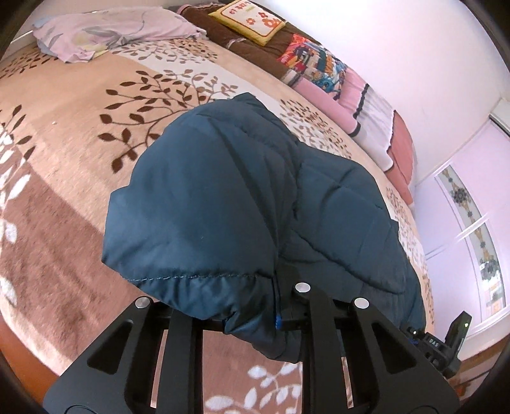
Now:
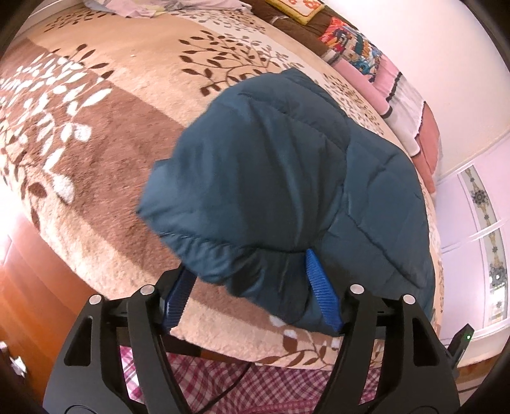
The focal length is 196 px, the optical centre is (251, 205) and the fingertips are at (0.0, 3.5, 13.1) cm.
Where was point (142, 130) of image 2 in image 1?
[54, 230]
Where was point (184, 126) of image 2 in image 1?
[89, 222]
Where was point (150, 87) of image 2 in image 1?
[62, 170]
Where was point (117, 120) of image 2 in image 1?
[34, 218]
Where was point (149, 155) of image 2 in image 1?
[62, 260]
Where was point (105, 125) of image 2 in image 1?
[26, 225]
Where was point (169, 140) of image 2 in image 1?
[77, 242]
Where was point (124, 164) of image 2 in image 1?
[45, 270]
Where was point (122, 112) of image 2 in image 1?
[37, 208]
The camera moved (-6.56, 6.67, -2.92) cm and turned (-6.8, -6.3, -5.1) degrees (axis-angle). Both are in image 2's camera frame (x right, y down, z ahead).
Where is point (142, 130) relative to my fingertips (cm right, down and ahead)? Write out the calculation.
Same point in image 1: (54, 230)
Lens distortion: too large to triangulate
Estimated depth ≈ 15.8 cm
Right of the camera ≈ -10.6 cm
Down from the camera ≈ -7.3 cm
Offset = (right, down, depth) − fingertips = (-10.6, -7.3, 15.8) − (0.0, 3.5, 13.1) = (-10.6, -10.8, 2.7) cm
Between the fingers? no
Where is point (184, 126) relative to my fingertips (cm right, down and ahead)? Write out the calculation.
Same point in image 1: (89, 222)
Lens distortion: too large to triangulate
Estimated depth ≈ 18.0 cm
Right of the camera ≈ -6.9 cm
Down from the camera ≈ -8.0 cm
Offset = (right, down, depth) − fingertips = (-6.9, -8.0, 18.0) − (0.0, 3.5, 13.1) = (-6.9, -11.5, 4.9) cm
Between the fingers? no
